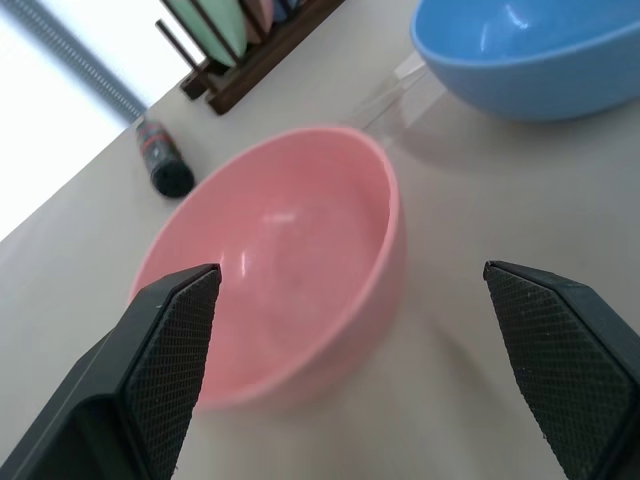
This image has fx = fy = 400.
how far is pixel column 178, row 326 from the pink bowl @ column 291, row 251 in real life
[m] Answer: 0.16 m.
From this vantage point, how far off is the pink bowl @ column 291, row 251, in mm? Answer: 234 mm.
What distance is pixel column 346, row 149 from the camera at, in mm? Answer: 199 mm.
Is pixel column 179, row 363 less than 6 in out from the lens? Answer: Yes.
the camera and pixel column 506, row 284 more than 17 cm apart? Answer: No.
